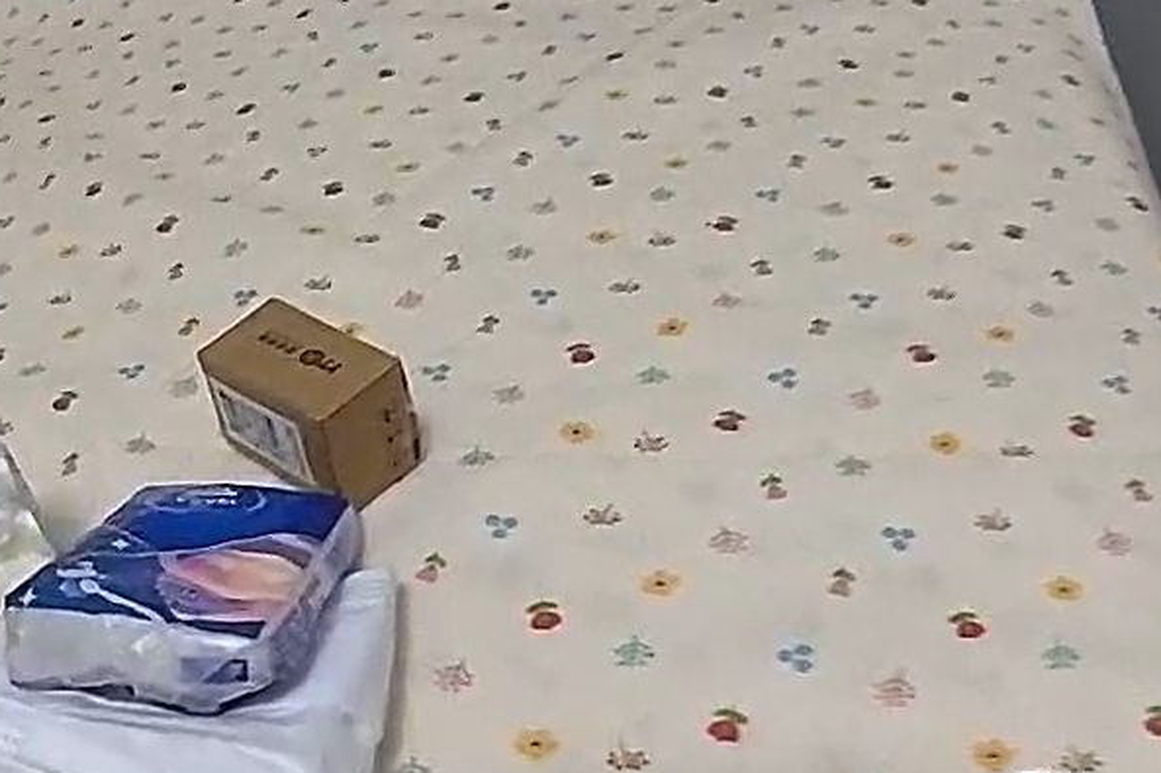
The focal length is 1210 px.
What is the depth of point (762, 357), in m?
0.308
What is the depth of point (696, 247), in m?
0.348
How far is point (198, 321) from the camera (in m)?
0.348
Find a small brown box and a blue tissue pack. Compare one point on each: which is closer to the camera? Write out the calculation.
Small brown box: at (322, 406), depth ≈ 26.2 cm
Blue tissue pack: at (192, 601), depth ≈ 21.4 cm
Comparison: 21.4 < 26.2
Closer to the camera: blue tissue pack
